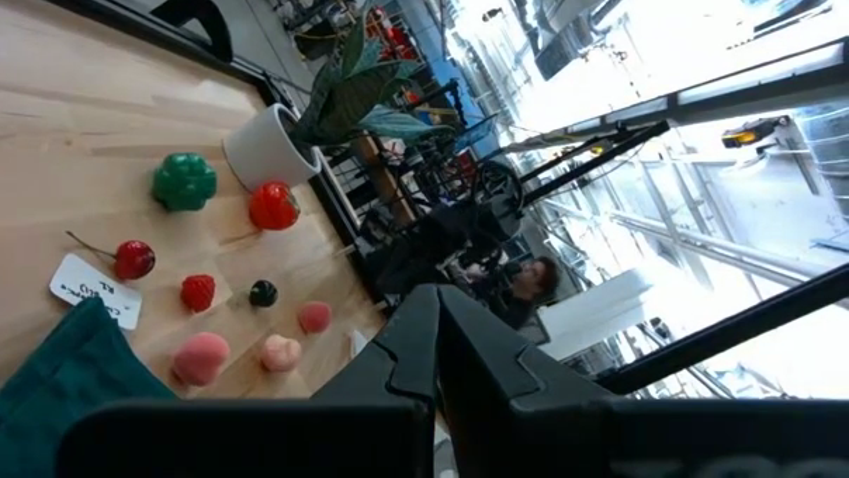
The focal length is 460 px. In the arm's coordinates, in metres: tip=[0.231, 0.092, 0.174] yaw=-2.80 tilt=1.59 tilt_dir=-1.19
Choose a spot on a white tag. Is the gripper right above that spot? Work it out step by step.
White tag: at (79, 281)
Spot straight below the gripper: below the picture
Offset right in the picture ≈ -0.050 m
Offset up in the picture ≈ 0.137 m
Picture right, in the arm's axes = (cos(yaw), sin(yaw)) = (cos(-2.80), sin(-2.80)) = (-0.942, -0.335)
Picture up, in the arm's axes = (-sin(yaw), cos(yaw)) = (0.335, -0.942)
Move = offset right × picture right + offset up × picture up = -0.050 × (-0.942, -0.335) + 0.137 × (0.335, -0.942) = (0.093, -0.112) m
Target = tip + move = (0.231, 0.092) + (0.093, -0.112) = (0.324, -0.020) m
Distance to move = √(0.093² + (-0.112)²) = 0.146 m
Lined up (within 0.02 m)? 0.146 ≥ 0.02, so no
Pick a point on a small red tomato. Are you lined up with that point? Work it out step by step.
Small red tomato: at (273, 201)
Spot straight below the gripper: below the picture
Offset right in the picture ≈ -0.017 m
Offset up in the picture ≈ 0.379 m
Picture right, in the arm's axes = (cos(yaw), sin(yaw)) = (cos(-2.80), sin(-2.80)) = (-0.942, -0.335)
Picture up, in the arm's axes = (-sin(yaw), cos(yaw)) = (0.335, -0.942)
Move = offset right × picture right + offset up × picture up = -0.017 × (-0.942, -0.335) + 0.379 × (0.335, -0.942) = (0.143, -0.351) m
Target = tip + move = (0.231, 0.092) + (0.143, -0.351) = (0.374, -0.259) m
Distance to move = √(0.143² + (-0.351)²) = 0.379 m
Lined up (within 0.02 m)? 0.379 ≥ 0.02, so no
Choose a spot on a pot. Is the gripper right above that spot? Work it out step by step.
Pot: at (266, 160)
Spot straight below the gripper: below the picture
Offset right in the picture ≈ -0.058 m
Offset up in the picture ≈ 0.415 m
Picture right, in the arm's axes = (cos(yaw), sin(yaw)) = (cos(-2.80), sin(-2.80)) = (-0.942, -0.335)
Picture up, in the arm's axes = (-sin(yaw), cos(yaw)) = (0.335, -0.942)
Move = offset right × picture right + offset up × picture up = -0.058 × (-0.942, -0.335) + 0.415 × (0.335, -0.942) = (0.194, -0.371) m
Target = tip + move = (0.231, 0.092) + (0.194, -0.371) = (0.425, -0.279) m
Distance to move = √(0.194² + (-0.371)²) = 0.419 m
Lined up (within 0.02 m)? 0.419 ≥ 0.02, so no
